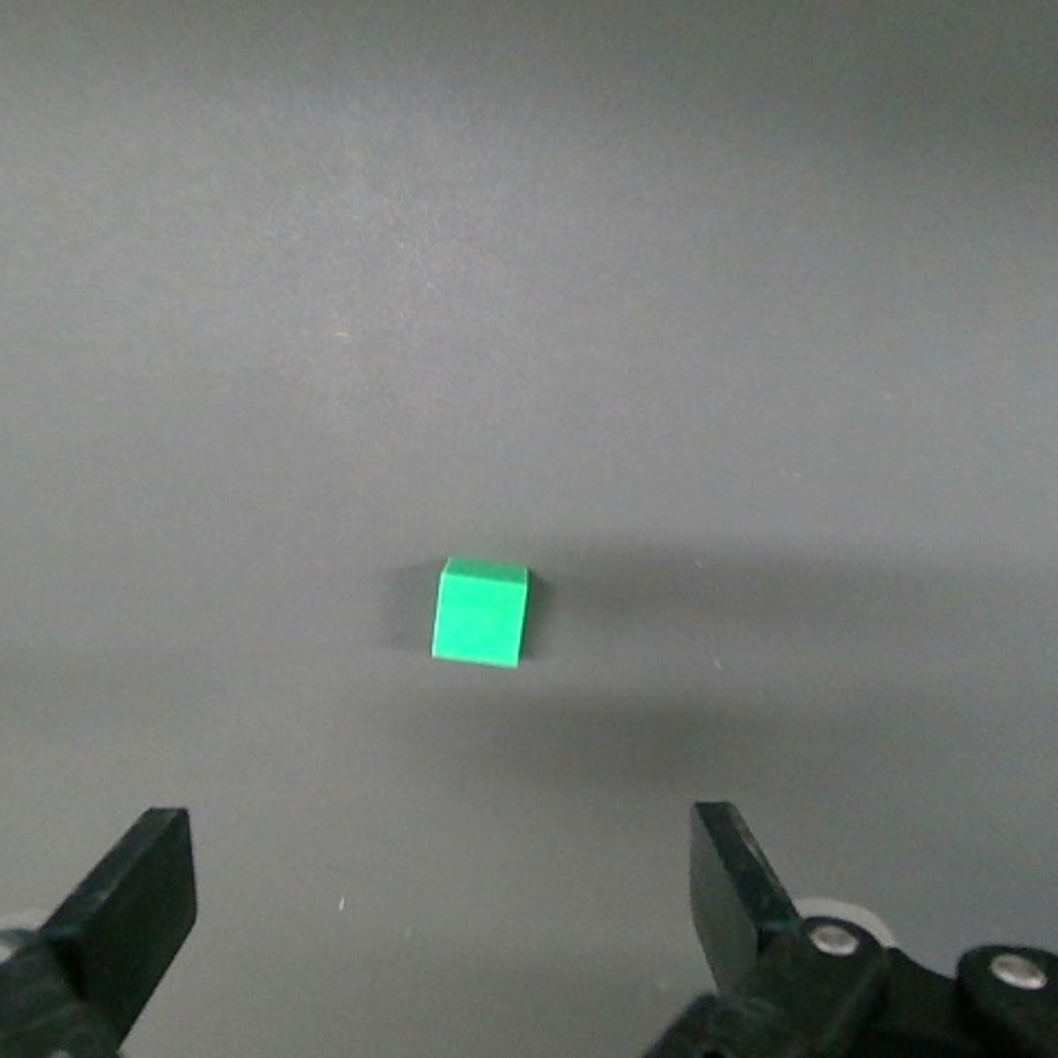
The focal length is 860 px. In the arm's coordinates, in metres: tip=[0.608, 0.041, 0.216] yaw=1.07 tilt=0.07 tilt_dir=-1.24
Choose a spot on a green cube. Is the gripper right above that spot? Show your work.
Green cube: at (481, 611)
Going straight down, the gripper lands at: (493, 631)
Offset right in the picture ≈ -0.004 m
Offset up in the picture ≈ 0.008 m
Picture right, in the arm's axes = (cos(yaw), sin(yaw)) = (cos(1.07), sin(1.07)) = (0.480, 0.877)
Picture up, in the arm's axes = (-sin(yaw), cos(yaw)) = (-0.877, 0.480)
Move = offset right × picture right + offset up × picture up = -0.004 × (0.480, 0.877) + 0.008 × (-0.877, 0.480) = (-0.009, 0.000) m
New position = tip + move = (0.608, 0.041) + (-0.009, 0.000) = (0.599, 0.041) m
Distance to move = √((-0.009)² + 0.000²) = 0.009 m
Lined up (within 0.02 m)? 0.009 < 0.02, so yes
